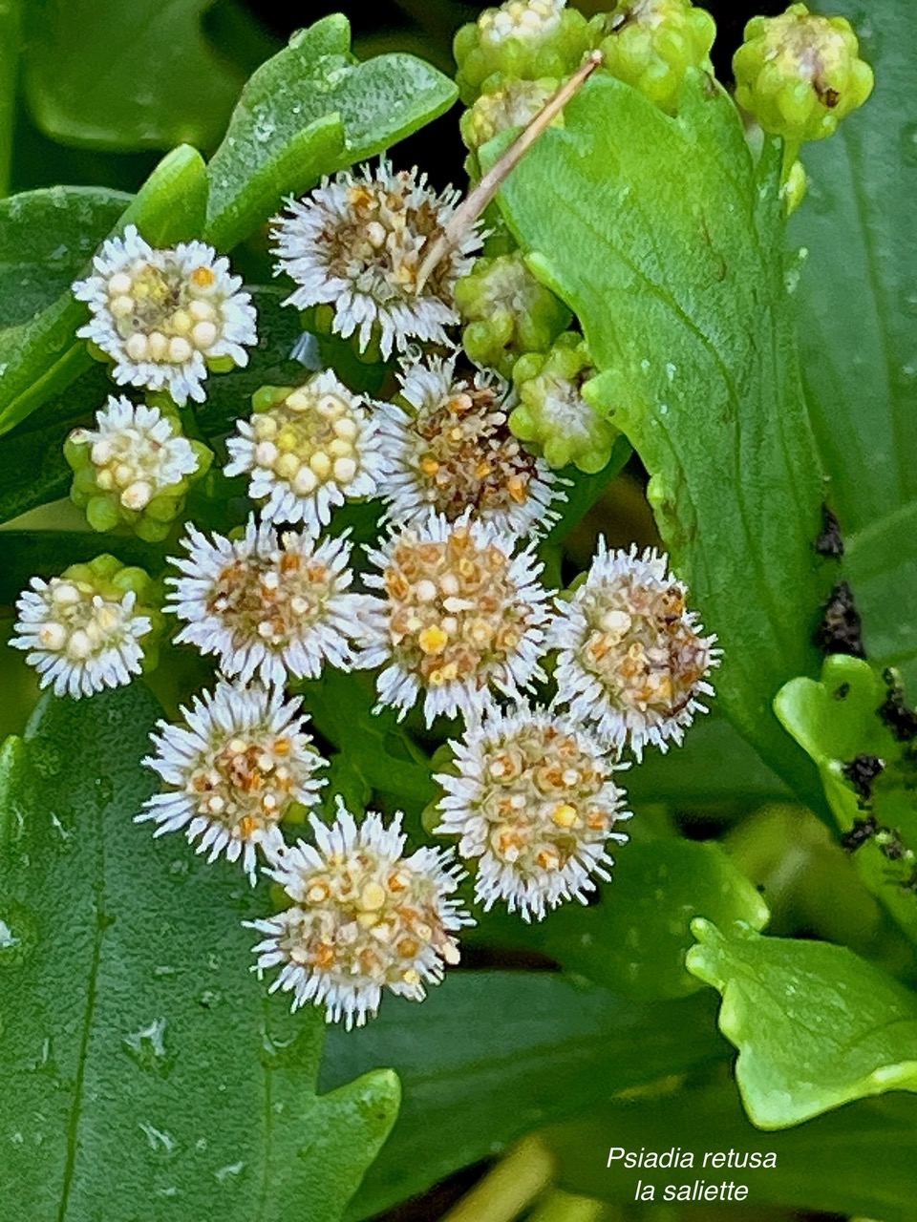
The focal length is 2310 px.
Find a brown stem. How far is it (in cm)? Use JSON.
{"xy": [501, 171], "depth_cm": 8.5}
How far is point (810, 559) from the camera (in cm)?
9.9
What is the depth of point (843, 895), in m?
0.111
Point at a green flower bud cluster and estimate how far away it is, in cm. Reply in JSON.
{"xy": [135, 467], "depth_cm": 8.5}
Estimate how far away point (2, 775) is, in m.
0.088
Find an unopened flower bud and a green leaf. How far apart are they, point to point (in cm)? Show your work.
Unopened flower bud: pixel (560, 407), depth ≈ 8.6 cm
Green leaf: pixel (693, 365), depth ≈ 9.0 cm
Gap in the image plane ≈ 0.6 cm
Depth gap = 9.0 - 8.6 = 0.4 cm
Straight-line distance = √(gap in the image plane² + depth gap²) = √(0.6² + 0.4²) = 0.7 cm
